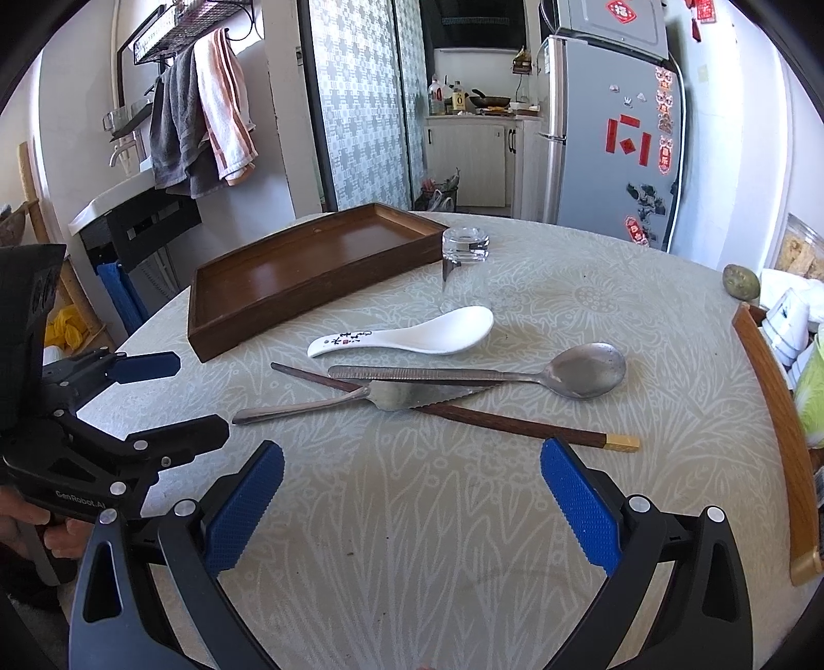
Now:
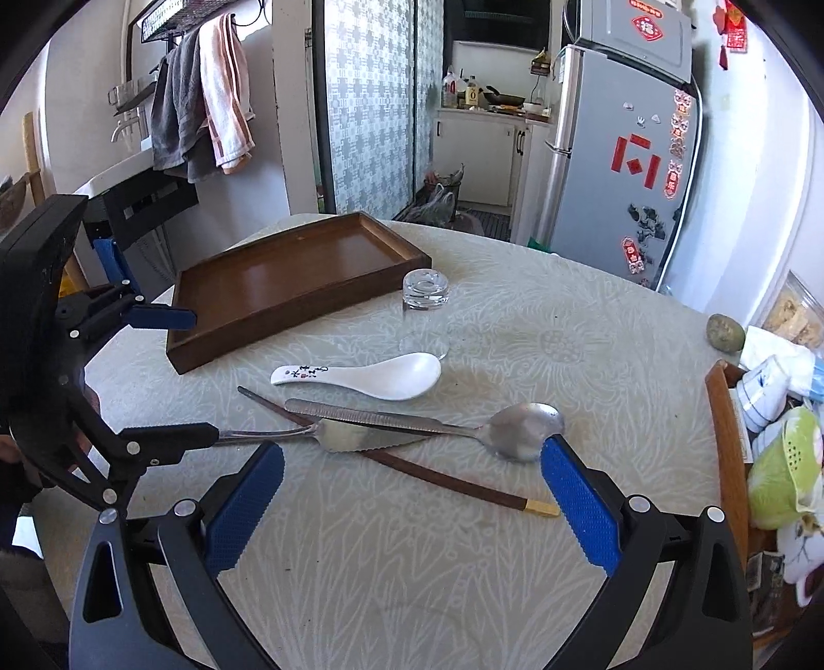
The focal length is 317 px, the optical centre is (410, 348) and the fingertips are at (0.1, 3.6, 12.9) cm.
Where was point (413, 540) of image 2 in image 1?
[497, 495]
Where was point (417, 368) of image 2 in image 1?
[467, 320]
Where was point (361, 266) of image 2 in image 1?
[385, 244]
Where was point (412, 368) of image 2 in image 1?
[462, 320]
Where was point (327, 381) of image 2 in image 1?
[372, 344]
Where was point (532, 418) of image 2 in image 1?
[591, 357]
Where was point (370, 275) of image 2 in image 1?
[398, 249]
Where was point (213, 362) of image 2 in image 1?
[240, 346]
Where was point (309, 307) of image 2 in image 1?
[338, 285]
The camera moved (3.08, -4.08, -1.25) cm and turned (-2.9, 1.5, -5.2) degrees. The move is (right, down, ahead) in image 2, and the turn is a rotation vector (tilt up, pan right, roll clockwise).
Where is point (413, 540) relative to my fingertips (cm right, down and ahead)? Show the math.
Same point in image 1: (497, 495)
Lens distortion: too large to triangulate
Estimated depth ≈ 15.6 cm
Right of the camera ≈ 0.1 cm
Down from the camera ≈ 10.9 cm
From the fingertips = (right, down, depth) - fingertips = (0.1, 10.9, 15.6) - (0.1, 3.6, 12.9) = (0.0, 7.3, 2.7) cm
Would closing now pinch that exact spot? no
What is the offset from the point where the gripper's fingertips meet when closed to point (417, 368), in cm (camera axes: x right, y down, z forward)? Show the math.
Same point in image 1: (467, 320)
Lens distortion: small
Corrected for the turn = (467, 320) rotated by (2.9, -1.5, 5.2) degrees = (462, 309)
Parallax in y = 309 - 368 = -59 px
Pixels from centre = 309 - 348 = -39 px
Depth = (focal length * move down - pixels from centre * move ahead) / parallax = (317 * (-4.08) - (-39) * (-1.25)) / (-59) = (-1293.36 - 48.75) / (-59) = -1342.11 / (-59) = 22.7 cm
Right of the camera = (x - centre x) * depth / focal length = (417 - 410) * 22.7 / 317 = 0.5 cm
Down from the camera = (y - centre y) * depth / focal length = (368 - 348) * 22.7 / 317 = 1.4 cm
From the fingertips = (right, down, depth) - fingertips = (0.5, 1.4, 22.7) - (0.1, 3.6, 12.9) = (0.4, -2.2, 9.8) cm
Would closing now pinch that exact spot? no
